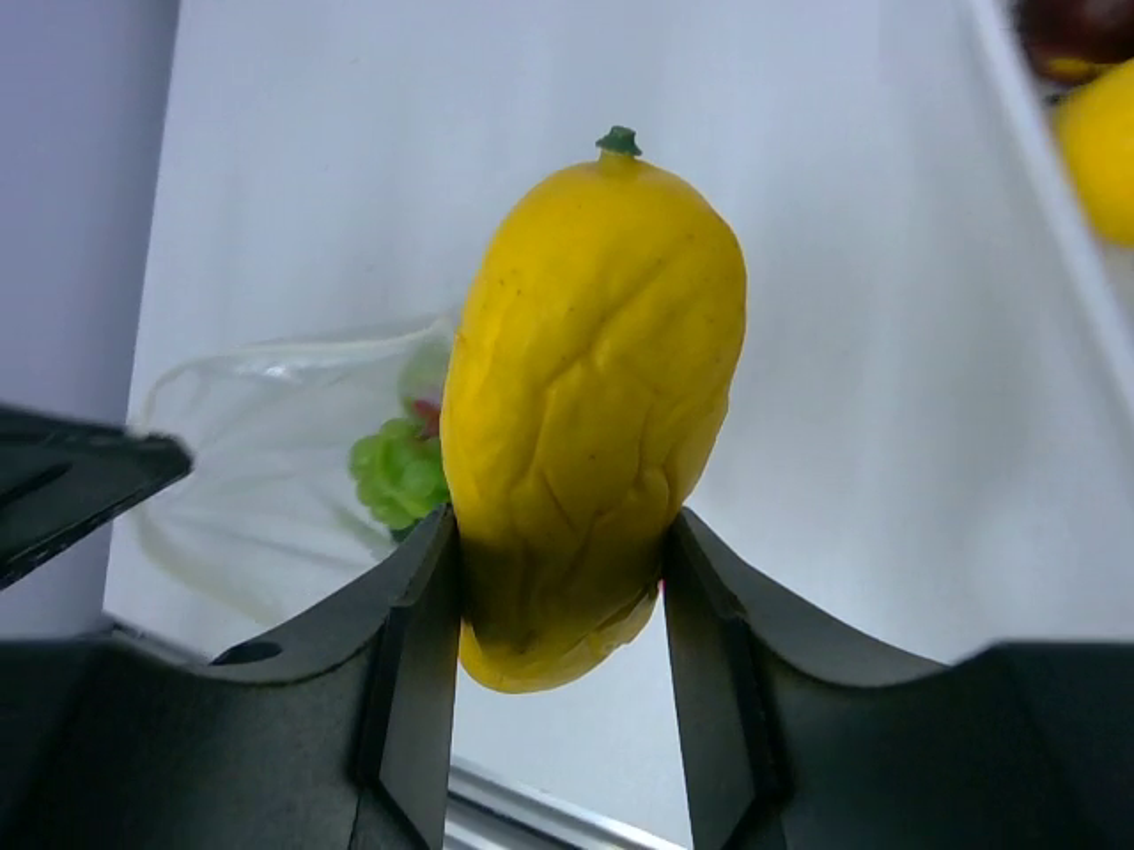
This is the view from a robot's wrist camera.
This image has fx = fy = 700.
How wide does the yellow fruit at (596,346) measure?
0.047 m
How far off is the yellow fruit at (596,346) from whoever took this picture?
0.104 m
